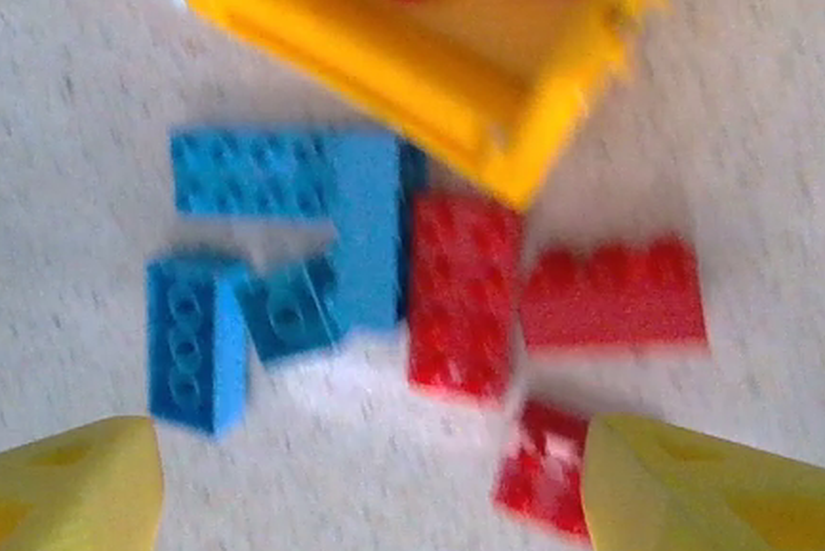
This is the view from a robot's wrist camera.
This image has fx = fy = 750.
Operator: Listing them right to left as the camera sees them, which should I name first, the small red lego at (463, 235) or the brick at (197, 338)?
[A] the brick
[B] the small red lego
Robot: [B] the small red lego
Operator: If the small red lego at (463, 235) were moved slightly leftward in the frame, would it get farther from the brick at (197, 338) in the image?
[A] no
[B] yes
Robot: [A] no
